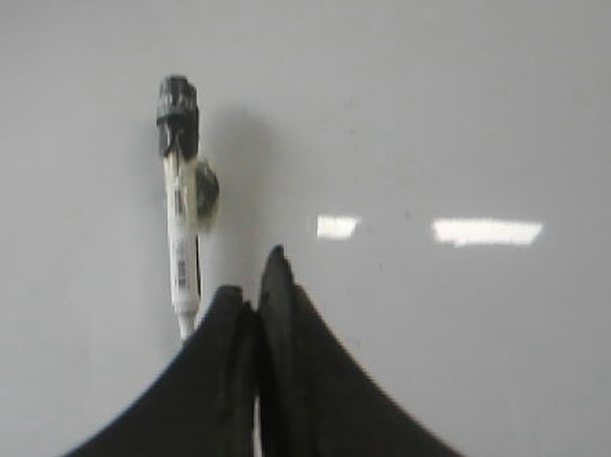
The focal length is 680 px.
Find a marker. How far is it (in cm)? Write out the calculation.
Location: (176, 104)
Edges: (177, 76), (179, 327)
Size in pixels = √((179 − 177)² + (327 − 76)²) = 251 px
Physical size ≈ 12.5 cm
Depth = focal length × physical size / size in pixels = 680 × 12.5 / 251 = 33.9 cm
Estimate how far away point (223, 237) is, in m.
0.358
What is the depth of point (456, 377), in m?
0.345
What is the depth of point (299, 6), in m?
0.377
